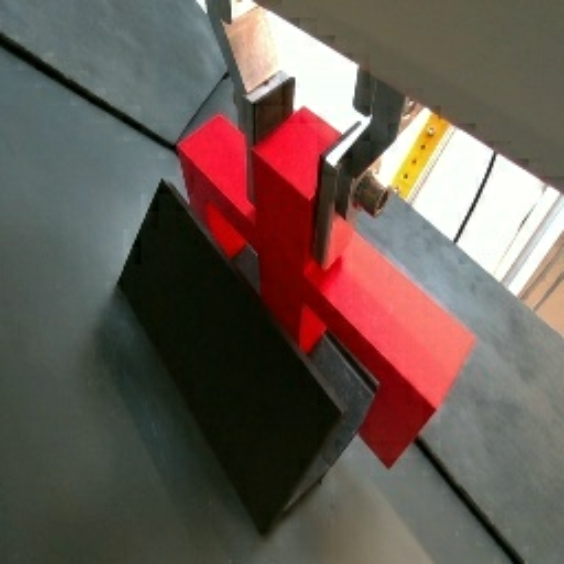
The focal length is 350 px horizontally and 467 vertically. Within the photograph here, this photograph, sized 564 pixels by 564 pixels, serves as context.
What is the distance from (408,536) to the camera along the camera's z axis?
0.637 ft

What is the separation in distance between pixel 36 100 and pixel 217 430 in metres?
0.278

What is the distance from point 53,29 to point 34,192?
0.817 ft

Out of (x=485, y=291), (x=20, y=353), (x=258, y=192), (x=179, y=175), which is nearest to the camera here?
(x=20, y=353)

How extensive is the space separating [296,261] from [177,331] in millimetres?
59

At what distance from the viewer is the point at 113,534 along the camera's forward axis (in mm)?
94

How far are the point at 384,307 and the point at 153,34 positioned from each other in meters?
0.465

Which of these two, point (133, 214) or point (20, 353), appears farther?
point (133, 214)

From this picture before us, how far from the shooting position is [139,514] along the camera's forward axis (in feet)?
0.337

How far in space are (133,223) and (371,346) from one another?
0.603ft

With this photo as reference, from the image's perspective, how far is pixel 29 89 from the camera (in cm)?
29.2

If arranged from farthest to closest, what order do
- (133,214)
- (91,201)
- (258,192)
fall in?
(133,214), (91,201), (258,192)

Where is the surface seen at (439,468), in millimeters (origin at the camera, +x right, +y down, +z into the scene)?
(147, 123, 306)

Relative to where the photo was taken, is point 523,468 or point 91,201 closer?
point 91,201

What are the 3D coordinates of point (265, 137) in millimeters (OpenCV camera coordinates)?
(-4, -44, 137)

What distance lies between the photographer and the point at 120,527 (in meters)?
0.096

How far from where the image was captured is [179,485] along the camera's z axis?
0.119m

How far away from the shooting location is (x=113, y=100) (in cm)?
41.1

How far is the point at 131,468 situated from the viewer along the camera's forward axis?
0.365 ft

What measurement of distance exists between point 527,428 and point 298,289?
29.7 centimetres

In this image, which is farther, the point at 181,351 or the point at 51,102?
the point at 51,102

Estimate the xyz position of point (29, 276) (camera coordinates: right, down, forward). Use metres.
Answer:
(-0.101, -0.002, 0.140)

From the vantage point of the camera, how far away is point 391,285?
0.477 feet
